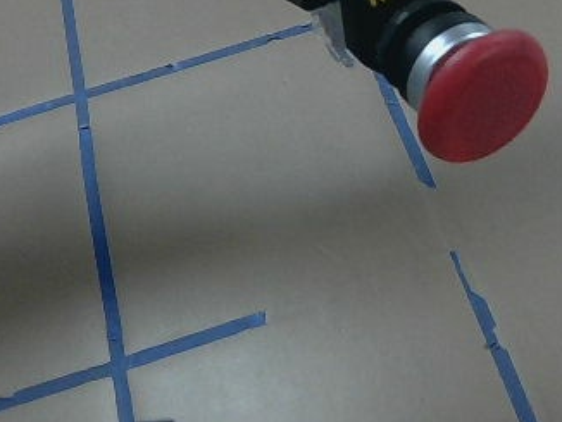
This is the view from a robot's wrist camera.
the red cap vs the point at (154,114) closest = red cap
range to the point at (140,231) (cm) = 59.8
